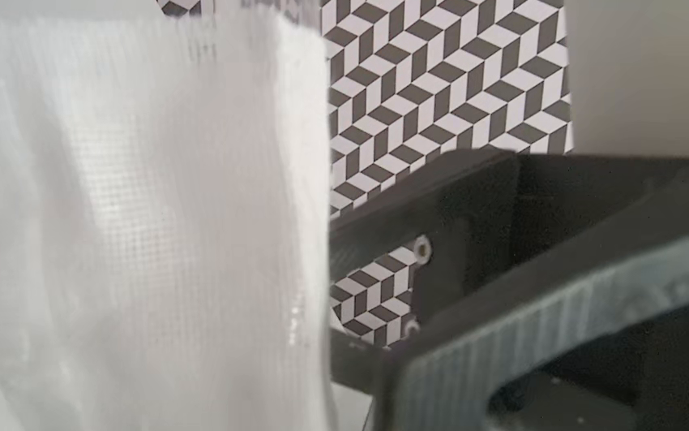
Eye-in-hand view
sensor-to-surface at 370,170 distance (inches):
26.3
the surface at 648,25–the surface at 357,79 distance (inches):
21.0
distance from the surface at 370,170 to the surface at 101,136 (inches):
23.9
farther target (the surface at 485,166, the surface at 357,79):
surface at 357,79
